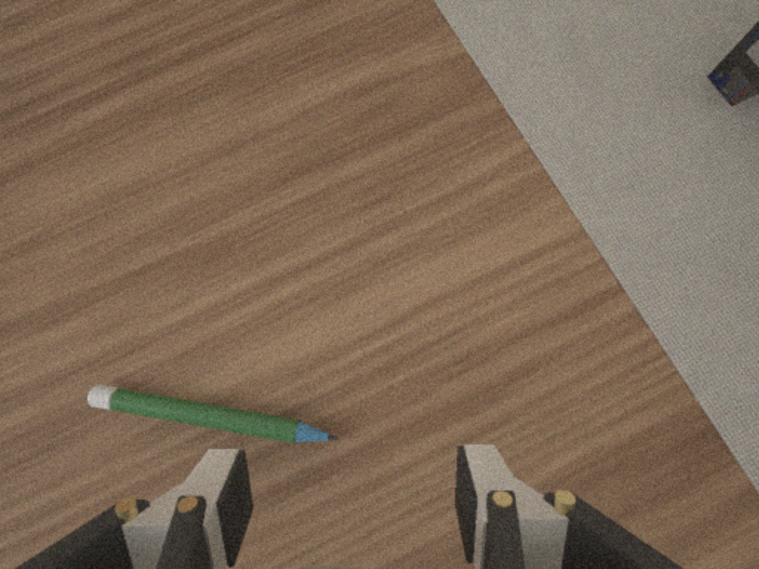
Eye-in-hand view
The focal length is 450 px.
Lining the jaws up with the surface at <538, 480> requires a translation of 7.8 cm to the right and 4.7 cm down.
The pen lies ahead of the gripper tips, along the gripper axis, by 6.3 cm.
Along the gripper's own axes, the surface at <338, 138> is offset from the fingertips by 1.4 cm to the left, 9.4 cm up and 14.9 cm forward.
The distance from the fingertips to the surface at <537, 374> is 11.0 cm.
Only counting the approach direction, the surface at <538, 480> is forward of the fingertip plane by 4.8 cm.
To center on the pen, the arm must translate left.
